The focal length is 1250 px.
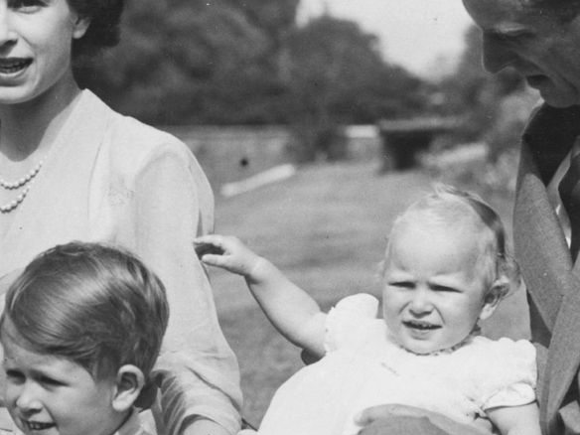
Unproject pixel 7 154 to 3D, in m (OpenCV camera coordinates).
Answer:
(-0.74, -0.16, 3.23)

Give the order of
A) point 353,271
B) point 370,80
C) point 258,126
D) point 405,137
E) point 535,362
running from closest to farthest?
point 535,362 < point 353,271 < point 405,137 < point 370,80 < point 258,126

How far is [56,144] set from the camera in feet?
10.4

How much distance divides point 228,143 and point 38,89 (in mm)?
38760

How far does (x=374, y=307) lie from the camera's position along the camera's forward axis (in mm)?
3024

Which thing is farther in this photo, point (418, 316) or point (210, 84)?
point (210, 84)

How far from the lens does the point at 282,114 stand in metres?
44.8

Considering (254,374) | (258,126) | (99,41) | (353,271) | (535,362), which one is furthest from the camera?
(258,126)

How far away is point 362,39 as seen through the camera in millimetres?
43548

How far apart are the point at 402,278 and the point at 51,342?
818 millimetres

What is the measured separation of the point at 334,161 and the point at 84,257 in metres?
35.4

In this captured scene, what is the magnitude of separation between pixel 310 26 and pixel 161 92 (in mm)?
10945

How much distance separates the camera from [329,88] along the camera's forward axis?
3771cm

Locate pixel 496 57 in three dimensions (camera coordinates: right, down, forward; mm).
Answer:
(426, -333, 2603)

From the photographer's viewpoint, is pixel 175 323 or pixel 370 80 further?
pixel 370 80

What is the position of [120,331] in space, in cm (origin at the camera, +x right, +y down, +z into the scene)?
(-34, 23, 251)

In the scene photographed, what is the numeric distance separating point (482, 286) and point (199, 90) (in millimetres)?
44784

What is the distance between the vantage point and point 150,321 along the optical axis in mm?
2602

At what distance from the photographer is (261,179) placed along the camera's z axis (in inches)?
1321

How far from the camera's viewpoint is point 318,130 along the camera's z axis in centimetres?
3788

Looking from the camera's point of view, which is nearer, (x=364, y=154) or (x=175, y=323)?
(x=175, y=323)

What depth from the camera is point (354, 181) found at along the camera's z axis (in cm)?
2535

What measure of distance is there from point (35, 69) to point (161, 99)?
43.4 metres
